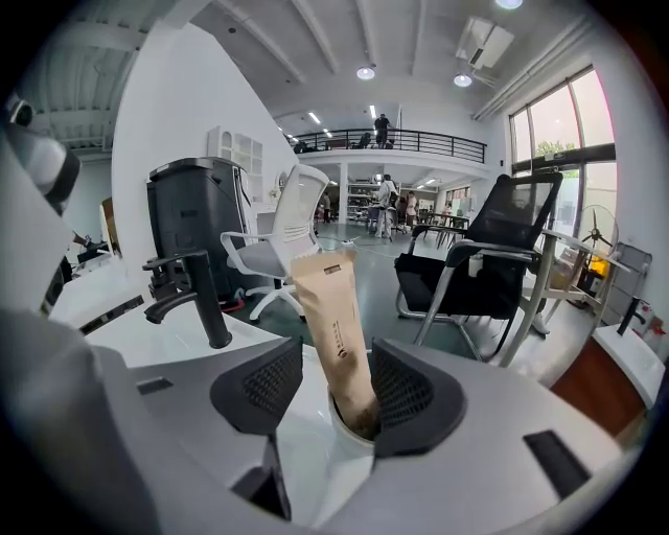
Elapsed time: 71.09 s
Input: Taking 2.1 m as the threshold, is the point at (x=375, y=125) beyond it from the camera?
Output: Yes
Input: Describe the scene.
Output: A gripper is in a bright, open indoor space with white walls, office chairs and large windows on the right. Farther back, people stand below and on a railed upper level.
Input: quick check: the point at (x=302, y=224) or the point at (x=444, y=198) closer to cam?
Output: The point at (x=302, y=224) is nearer.
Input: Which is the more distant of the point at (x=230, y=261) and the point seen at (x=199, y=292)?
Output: The point at (x=230, y=261) sits farther back.
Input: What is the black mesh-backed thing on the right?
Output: It is an office chair with armrests and a metal frame.
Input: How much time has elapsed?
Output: The elapsed time is 71.09 s.
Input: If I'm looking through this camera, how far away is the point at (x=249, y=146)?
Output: The camera is 2.06 m from the point at (x=249, y=146).
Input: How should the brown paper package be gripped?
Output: Grip it gently around the middle so the paper doesn't crush or tear.
